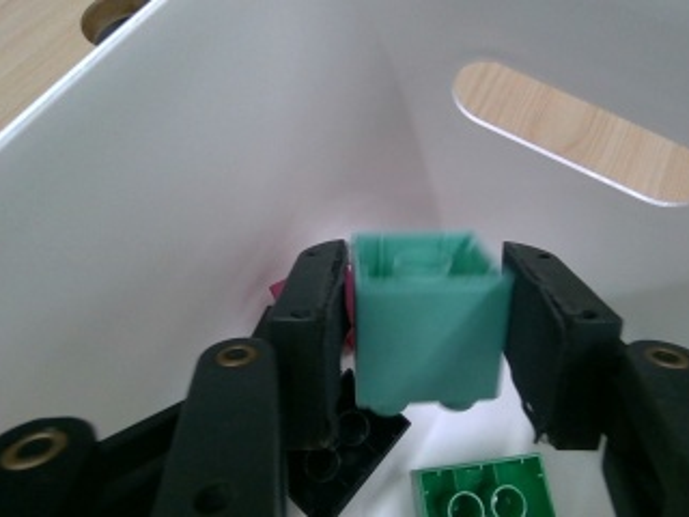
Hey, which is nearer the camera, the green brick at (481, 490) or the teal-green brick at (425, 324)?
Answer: the teal-green brick
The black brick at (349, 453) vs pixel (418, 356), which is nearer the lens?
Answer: pixel (418, 356)
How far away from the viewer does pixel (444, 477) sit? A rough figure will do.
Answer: ~0.17 m
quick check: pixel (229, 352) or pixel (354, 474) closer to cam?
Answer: pixel (229, 352)
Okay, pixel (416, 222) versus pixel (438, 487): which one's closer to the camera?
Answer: pixel (438, 487)
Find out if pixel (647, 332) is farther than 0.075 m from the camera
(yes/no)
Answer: yes
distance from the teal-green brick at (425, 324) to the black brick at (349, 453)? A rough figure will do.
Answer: ~0.10 m
